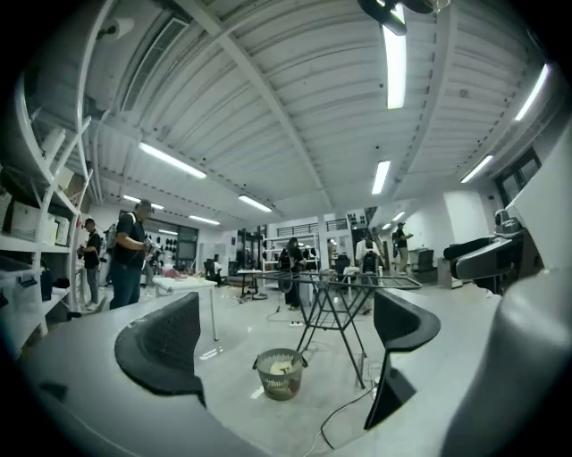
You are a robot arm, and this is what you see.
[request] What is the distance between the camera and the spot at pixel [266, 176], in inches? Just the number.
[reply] 112.9
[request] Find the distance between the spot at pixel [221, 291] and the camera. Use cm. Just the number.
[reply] 402.6
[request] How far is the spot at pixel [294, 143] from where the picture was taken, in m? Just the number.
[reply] 1.769
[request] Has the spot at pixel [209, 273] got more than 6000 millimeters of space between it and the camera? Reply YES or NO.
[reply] NO.
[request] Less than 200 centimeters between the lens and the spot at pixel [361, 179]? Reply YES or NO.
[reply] NO.
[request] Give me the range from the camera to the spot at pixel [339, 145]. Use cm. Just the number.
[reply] 202.5
